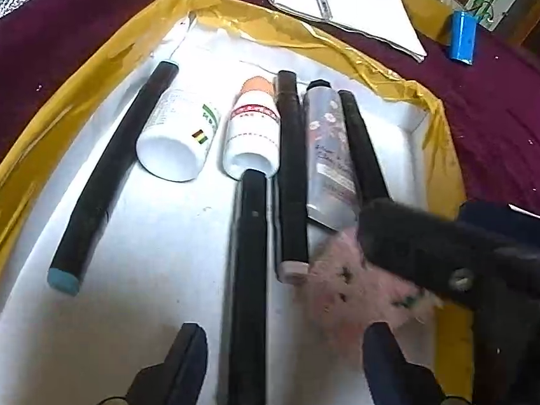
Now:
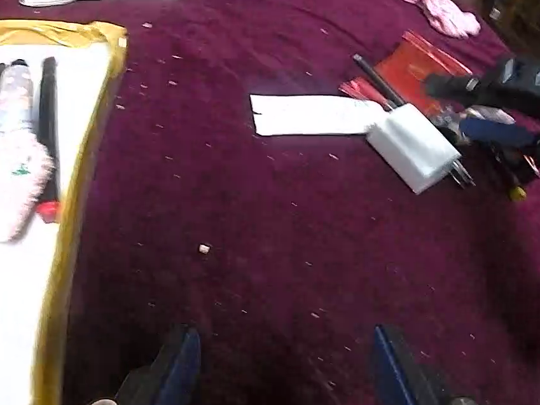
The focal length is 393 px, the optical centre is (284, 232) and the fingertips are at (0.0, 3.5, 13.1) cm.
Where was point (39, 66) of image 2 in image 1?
[337, 97]
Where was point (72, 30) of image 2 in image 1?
[388, 78]
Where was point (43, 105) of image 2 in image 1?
[351, 150]
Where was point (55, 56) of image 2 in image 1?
[354, 94]
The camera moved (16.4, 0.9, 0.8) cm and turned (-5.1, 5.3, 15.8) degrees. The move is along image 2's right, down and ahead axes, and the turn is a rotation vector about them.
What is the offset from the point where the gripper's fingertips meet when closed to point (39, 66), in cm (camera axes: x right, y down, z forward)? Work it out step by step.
Same point in image 1: (337, 97)
Lens distortion: too large to triangulate
Estimated depth ≈ 22.6 cm
Right of the camera ≈ -17.8 cm
Down from the camera ≈ -12.0 cm
Offset = (right, down, depth) − fingertips = (-17.8, -12.0, 22.6) − (0.0, 3.5, 13.1) = (-17.8, -15.5, 9.5) cm
Between the fingers? no
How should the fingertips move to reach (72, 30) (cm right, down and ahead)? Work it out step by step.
Same point in image 1: (388, 78)
Lens distortion: too large to triangulate
Estimated depth ≈ 22.2 cm
Right of the camera ≈ -14.9 cm
Down from the camera ≈ -14.2 cm
Offset = (right, down, depth) − fingertips = (-14.9, -14.2, 22.2) − (0.0, 3.5, 13.1) = (-14.9, -17.7, 9.1) cm
Between the fingers? no
